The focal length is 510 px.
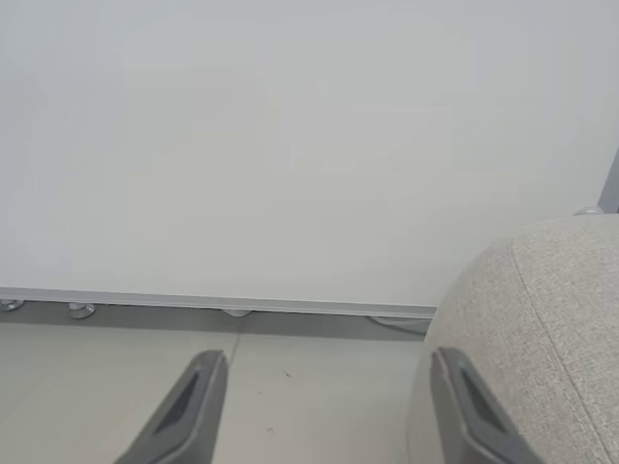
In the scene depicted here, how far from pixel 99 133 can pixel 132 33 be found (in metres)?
0.116

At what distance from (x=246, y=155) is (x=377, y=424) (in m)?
0.334

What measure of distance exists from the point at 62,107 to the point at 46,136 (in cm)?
4.2

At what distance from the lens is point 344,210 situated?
0.605 metres

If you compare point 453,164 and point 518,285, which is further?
point 453,164

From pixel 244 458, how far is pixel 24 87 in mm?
448

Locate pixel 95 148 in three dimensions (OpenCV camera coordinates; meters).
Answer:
(-0.237, -0.092, 0.568)

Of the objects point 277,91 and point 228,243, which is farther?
point 228,243

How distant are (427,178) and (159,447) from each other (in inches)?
21.25

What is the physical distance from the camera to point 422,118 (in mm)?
547

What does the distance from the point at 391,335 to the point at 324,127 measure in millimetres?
296

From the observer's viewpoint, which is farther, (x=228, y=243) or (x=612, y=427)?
(x=228, y=243)

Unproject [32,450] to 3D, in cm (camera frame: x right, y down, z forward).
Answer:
(-29.4, 23.1, 51.4)

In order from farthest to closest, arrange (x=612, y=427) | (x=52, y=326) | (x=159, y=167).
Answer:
(x=52, y=326), (x=159, y=167), (x=612, y=427)

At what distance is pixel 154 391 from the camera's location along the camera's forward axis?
58.6cm

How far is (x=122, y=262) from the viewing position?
2.115 feet

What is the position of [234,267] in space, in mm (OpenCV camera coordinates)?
(-98, 46, 648)

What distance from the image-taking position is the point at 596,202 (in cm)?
59.1

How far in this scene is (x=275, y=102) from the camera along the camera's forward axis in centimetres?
54.1

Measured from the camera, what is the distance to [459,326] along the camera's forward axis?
0.313 m

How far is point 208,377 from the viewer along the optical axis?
0.092 metres

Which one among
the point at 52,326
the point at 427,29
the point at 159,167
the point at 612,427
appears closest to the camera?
the point at 612,427

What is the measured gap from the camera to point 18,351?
64.4cm
